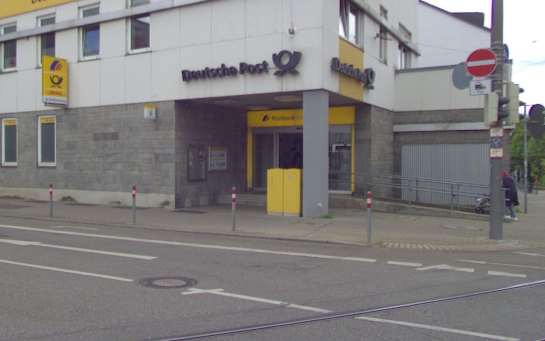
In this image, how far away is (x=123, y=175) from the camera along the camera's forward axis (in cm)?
1737

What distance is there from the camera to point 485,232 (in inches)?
492

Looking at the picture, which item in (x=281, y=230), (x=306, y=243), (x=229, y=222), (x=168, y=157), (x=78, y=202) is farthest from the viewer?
(x=78, y=202)

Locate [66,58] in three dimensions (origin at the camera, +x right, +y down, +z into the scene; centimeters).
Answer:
(-757, -402, 1846)

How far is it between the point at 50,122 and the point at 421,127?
46.3ft

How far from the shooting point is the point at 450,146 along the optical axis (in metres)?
20.8

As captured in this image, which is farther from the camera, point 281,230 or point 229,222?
point 229,222

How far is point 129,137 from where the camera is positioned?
1724cm

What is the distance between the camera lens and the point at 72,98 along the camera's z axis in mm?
18341

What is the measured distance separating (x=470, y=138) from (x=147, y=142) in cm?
1177

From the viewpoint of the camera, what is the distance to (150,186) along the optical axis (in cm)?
1688

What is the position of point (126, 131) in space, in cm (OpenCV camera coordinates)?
(-492, -128, 1729)

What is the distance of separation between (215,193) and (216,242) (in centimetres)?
829

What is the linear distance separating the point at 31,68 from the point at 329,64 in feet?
38.8

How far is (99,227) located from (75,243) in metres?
2.85

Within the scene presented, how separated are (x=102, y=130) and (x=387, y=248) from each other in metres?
11.4

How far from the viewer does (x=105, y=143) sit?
17.7 metres

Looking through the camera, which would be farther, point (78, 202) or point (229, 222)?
point (78, 202)

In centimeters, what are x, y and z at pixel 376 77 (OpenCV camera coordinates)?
(349, -311, 1882)

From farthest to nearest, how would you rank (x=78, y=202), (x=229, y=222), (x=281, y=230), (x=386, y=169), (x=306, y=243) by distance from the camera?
(x=386, y=169) → (x=78, y=202) → (x=229, y=222) → (x=281, y=230) → (x=306, y=243)

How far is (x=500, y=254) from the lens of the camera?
9578mm

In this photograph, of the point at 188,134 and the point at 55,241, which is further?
the point at 188,134

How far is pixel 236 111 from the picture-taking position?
20083mm
